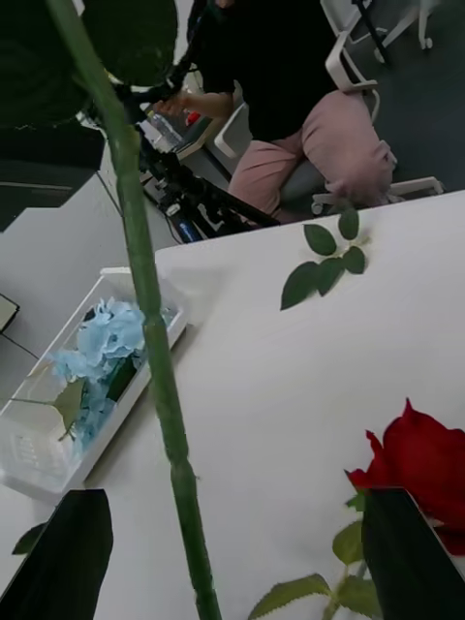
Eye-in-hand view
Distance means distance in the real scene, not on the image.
Prompt: Distance between the spot at (194, 164) and the spot at (280, 331) please
Round it. Write numbers in words.
Response: one hundred sixty-two centimetres

Prompt: Would you say the spot at (280, 331) sits under 100 centimetres away from the camera? (yes/no)
Response: yes

Prompt: What depth would a depth sensor at the camera report for the spot at (164, 179)? Round it. Write numbers in words.
Response: one hundred one centimetres

Prompt: Please estimate how far the spot at (88, 532) lies from the spot at (112, 308). Round it. Write numbers in words.
Response: fifty-eight centimetres

